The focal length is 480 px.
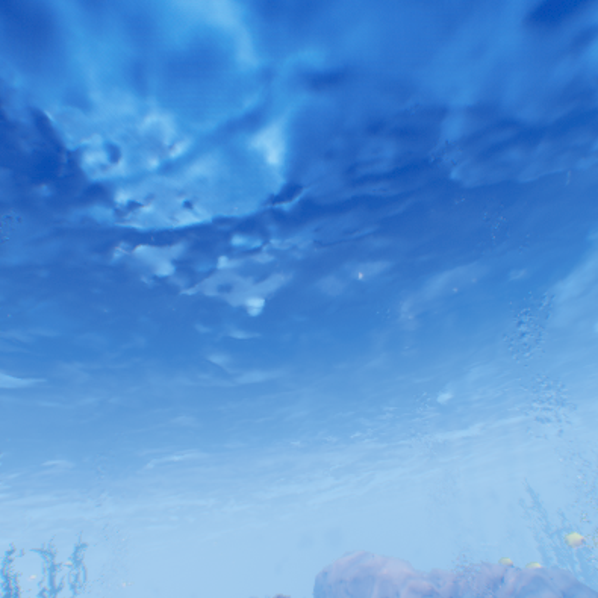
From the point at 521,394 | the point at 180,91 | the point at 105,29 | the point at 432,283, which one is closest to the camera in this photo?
the point at 105,29

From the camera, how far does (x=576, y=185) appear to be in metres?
12.5

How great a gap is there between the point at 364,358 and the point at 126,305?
978 cm

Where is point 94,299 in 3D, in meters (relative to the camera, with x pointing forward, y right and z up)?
(13.19, -5.33, -0.11)

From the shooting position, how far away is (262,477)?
119 ft

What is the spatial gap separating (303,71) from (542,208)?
785 cm

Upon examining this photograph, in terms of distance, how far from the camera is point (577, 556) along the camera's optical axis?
26.4 metres

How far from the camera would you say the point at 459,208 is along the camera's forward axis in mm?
12488

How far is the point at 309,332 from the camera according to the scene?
16870mm

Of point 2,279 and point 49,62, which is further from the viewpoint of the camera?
point 2,279

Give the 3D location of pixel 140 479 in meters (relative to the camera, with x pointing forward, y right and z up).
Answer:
(30.09, -10.04, -11.58)

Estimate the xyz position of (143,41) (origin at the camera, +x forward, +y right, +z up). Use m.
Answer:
(7.99, -2.29, 3.75)

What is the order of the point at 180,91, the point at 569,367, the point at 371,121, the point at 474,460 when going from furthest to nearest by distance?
1. the point at 474,460
2. the point at 569,367
3. the point at 371,121
4. the point at 180,91

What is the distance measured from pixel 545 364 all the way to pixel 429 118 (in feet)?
62.7

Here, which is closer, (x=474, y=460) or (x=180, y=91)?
(x=180, y=91)

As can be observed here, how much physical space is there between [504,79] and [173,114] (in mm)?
6112

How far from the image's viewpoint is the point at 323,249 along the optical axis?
1299 cm

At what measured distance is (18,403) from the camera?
699 inches

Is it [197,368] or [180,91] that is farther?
[197,368]

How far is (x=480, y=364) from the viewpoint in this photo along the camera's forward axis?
894 inches

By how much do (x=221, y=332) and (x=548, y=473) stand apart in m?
76.0

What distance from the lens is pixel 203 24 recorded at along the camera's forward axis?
26.0ft

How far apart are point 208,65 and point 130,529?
48.6m
